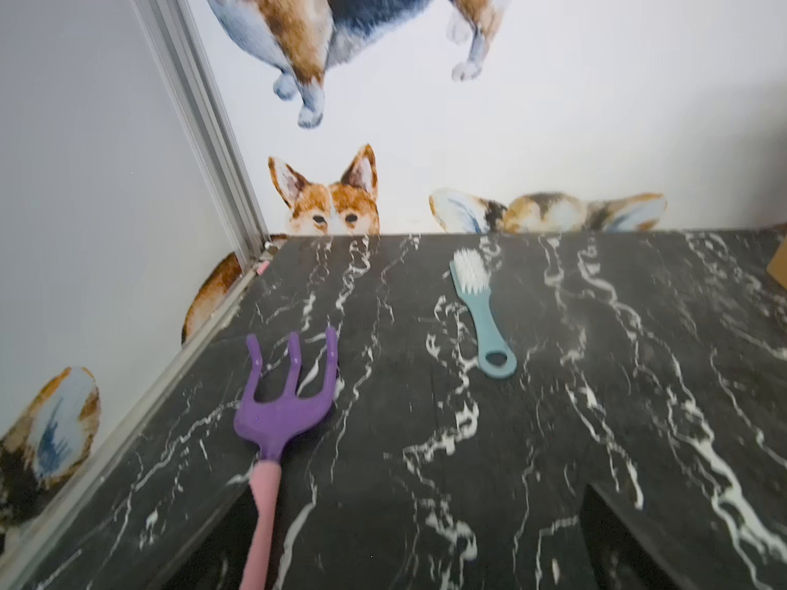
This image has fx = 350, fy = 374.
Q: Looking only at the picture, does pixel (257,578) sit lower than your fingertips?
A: Yes.
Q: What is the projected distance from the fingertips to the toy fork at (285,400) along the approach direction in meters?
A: Something like 0.140 meters.
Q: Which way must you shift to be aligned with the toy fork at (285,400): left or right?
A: Left for the toy fork at (285,400).
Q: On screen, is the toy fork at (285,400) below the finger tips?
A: No.
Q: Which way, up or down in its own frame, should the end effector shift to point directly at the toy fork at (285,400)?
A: You'd move down.
